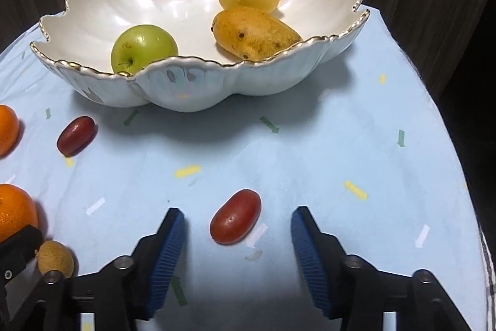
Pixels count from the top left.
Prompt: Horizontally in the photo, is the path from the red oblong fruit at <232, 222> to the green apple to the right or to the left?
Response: left

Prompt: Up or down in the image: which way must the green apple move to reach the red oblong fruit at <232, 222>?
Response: down

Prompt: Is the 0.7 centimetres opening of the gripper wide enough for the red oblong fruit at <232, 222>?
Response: no

